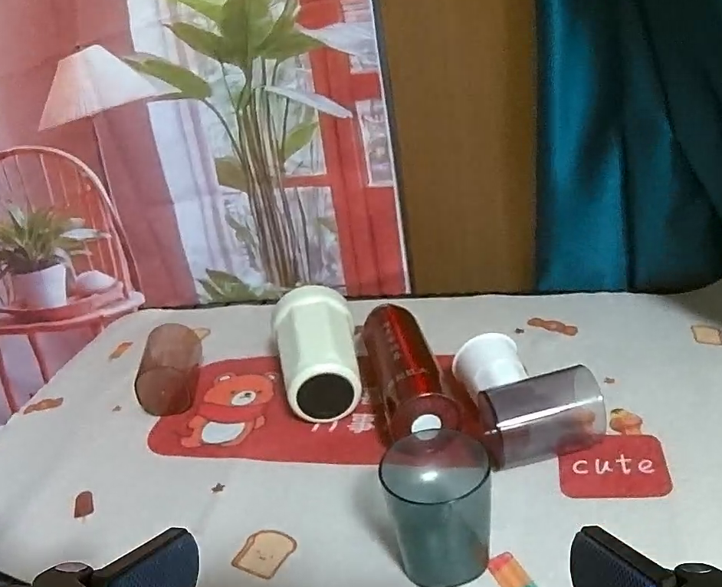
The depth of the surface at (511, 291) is 74.7 centimetres.
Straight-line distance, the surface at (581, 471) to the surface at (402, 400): 16.0 centimetres.
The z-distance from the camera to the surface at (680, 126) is 52.2 centimetres.
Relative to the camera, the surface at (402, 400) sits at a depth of 46.6 centimetres.
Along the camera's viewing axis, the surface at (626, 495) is 38.9 centimetres out.
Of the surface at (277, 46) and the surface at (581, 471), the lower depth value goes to the surface at (581, 471).
